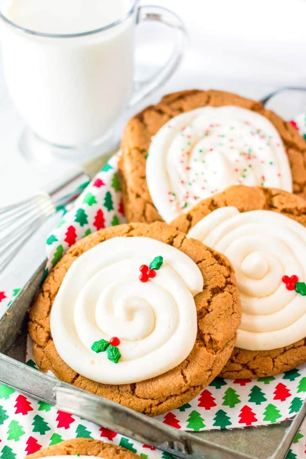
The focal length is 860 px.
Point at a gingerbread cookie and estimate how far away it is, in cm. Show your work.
Location: (137, 315)
Opposite edges: (29, 325), (240, 308)
Span in pixels = sqrt((240 - 29)^2 + (325 - 308)^2) = 212 px
True span: about 10.6 cm
Depth = focal length * true span / span in pixels = 860 * 10.6 / 212 = 43.0 cm
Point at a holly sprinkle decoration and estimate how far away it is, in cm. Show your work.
Location: (108, 348)
Opposite edges: (94, 342), (120, 354)
Span in pixels = sqrt((120 - 94)^2 + (354 - 342)^2) = 29 px
True span: about 1.4 cm
Depth = focal length * true span / span in pixels = 860 * 1.4 / 29 = 41.5 cm
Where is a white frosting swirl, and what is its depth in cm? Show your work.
Location: (127, 310)
Opposite edges: (61, 355), (195, 263)
Span in pixels = sqrt((195 - 61)^2 + (355 - 263)^2) = 163 px
True span: about 8.1 cm
Depth = focal length * true span / span in pixels = 860 * 8.1 / 163 = 42.7 cm
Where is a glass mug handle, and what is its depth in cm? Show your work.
Location: (173, 59)
Opposite edges: (129, 107), (168, 9)
Span in pixels = sqrt((168 - 129)^2 + (107 - 9)^2) = 105 px
True span: about 7.1 cm
Depth = focal length * true span / span in pixels = 860 * 7.1 / 105 = 58.2 cm
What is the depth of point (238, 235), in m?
0.47
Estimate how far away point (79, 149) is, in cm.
58.5
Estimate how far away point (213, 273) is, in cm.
43.9
